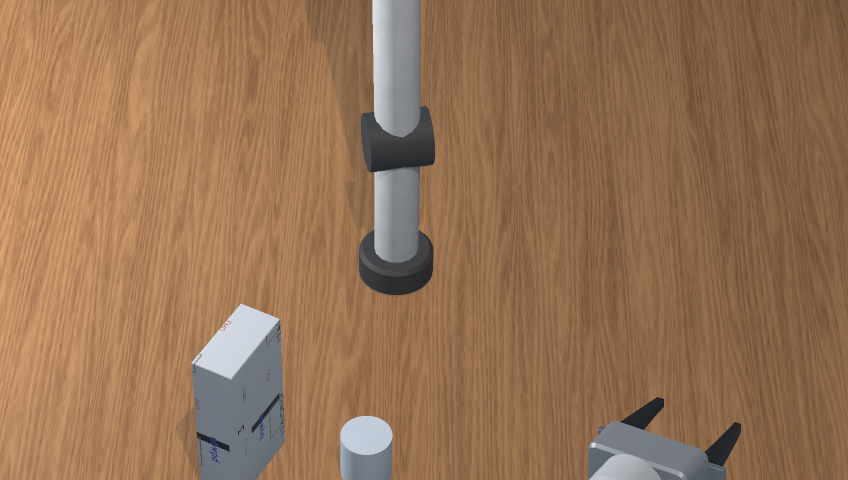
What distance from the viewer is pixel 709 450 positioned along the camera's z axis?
198.7 cm

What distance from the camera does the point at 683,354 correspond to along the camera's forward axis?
2297 millimetres

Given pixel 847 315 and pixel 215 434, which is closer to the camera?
pixel 215 434

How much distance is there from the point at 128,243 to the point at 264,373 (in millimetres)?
368

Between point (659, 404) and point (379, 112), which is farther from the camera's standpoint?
point (379, 112)

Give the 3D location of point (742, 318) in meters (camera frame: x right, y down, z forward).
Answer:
(0.328, 0.081, 2.335)

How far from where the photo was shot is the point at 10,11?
8.801ft

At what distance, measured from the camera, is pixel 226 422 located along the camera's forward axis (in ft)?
6.801

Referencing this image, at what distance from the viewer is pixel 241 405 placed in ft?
6.790

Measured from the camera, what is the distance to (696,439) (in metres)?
2.214

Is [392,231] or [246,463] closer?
[246,463]

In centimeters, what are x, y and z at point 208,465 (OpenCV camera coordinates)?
(-20.3, 21.2, 213.1)

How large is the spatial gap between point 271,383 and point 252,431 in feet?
0.158

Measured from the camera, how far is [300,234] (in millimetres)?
2414

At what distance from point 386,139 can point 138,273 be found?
1.080 ft

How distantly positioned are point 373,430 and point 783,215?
22.47 inches

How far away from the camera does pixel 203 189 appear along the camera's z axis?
8.080ft

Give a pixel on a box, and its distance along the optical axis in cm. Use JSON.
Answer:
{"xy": [239, 397], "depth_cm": 205.9}
